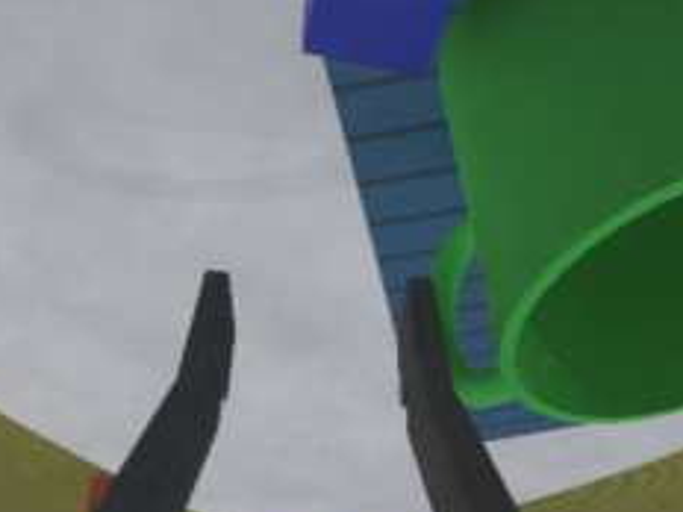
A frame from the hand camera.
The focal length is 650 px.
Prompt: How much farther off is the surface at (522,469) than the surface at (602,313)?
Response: 231 mm.

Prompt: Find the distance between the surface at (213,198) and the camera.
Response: 218 mm.

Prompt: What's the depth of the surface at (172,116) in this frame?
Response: 192 mm.

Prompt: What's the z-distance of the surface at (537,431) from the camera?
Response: 356 mm.

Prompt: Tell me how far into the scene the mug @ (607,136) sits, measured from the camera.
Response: 104 mm.

